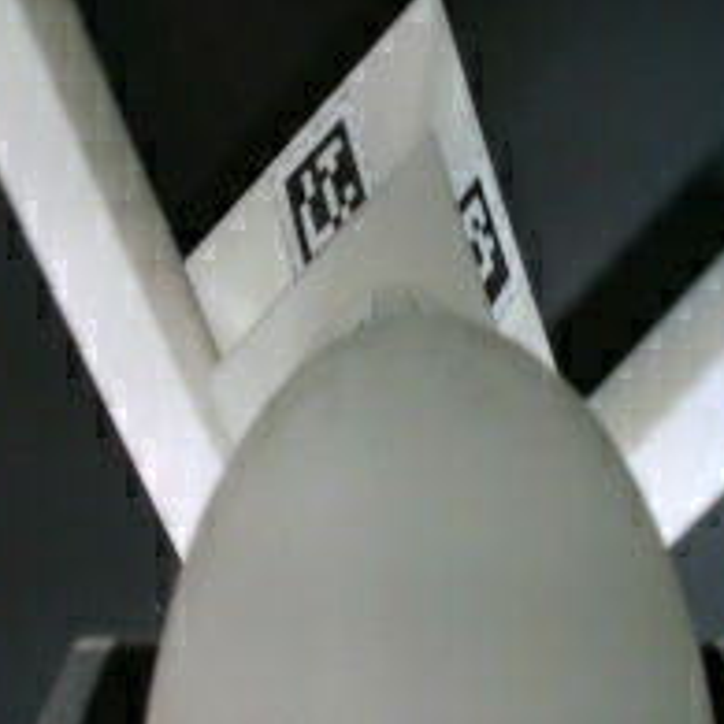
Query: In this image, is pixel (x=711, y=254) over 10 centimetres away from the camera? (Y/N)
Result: Y
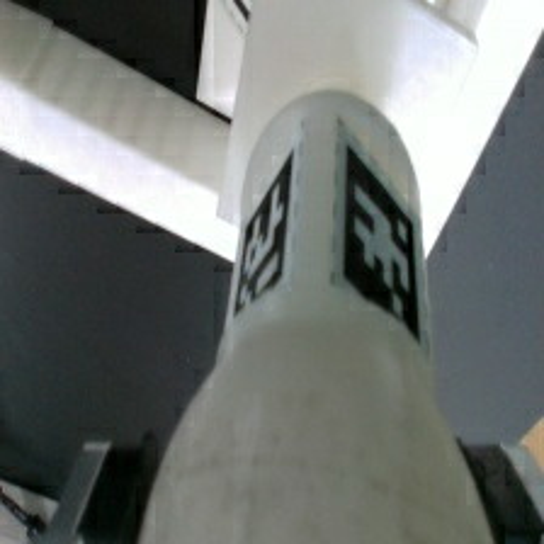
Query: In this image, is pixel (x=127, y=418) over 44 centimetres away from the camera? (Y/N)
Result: N
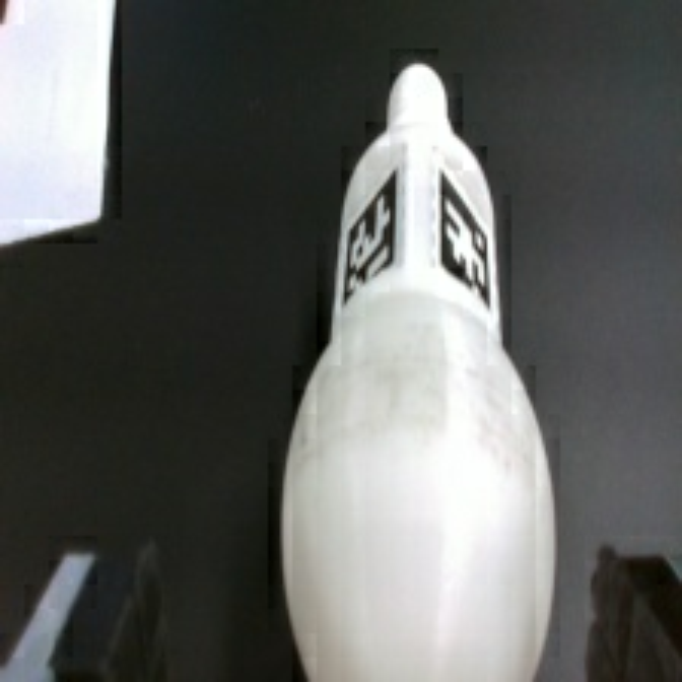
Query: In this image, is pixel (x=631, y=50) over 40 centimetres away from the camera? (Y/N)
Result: N
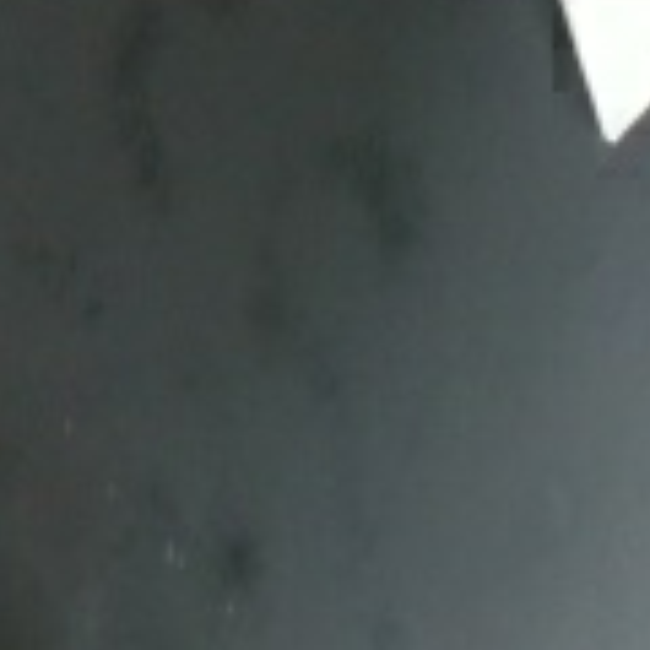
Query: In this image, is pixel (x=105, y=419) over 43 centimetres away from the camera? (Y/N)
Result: N
